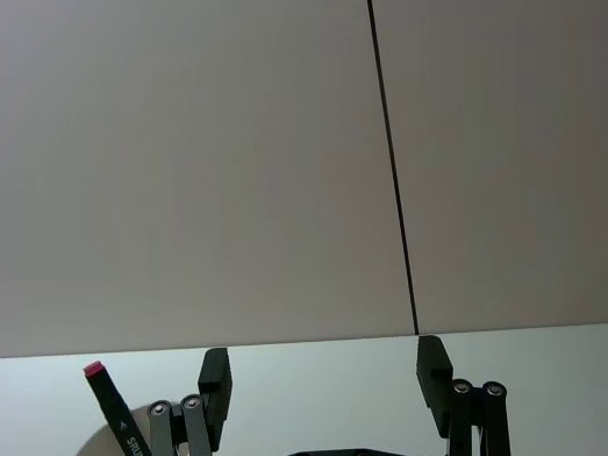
Query: How far is the spot at 224,15 from me, looking through this camera?
Result: approx. 44.9 cm
Query: How far is the spot at 538,363 from me, looking through this camera?
Result: approx. 47.5 cm
Query: How far is the spot at 147,290 from me, looking through this camera?
Result: approx. 60.9 cm
Query: How far is the spot at 505,132 from me, looking through this camera?
Result: approx. 44.4 cm
Query: How far is the spot at 460,305 from me, looking through this camera?
Result: approx. 53.3 cm
Query: How far is the spot at 317,62 from me, looking through this camera?
Result: approx. 45.1 cm
